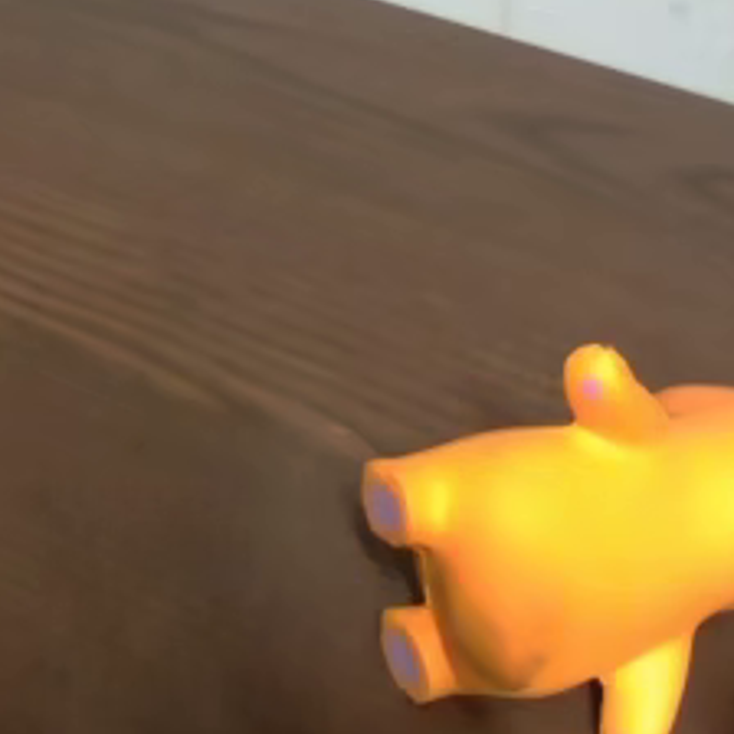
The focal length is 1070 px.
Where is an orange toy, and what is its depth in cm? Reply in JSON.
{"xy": [611, 525], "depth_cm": 24.5}
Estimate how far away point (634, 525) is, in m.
0.25
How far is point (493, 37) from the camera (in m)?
0.61
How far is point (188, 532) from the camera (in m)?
0.30
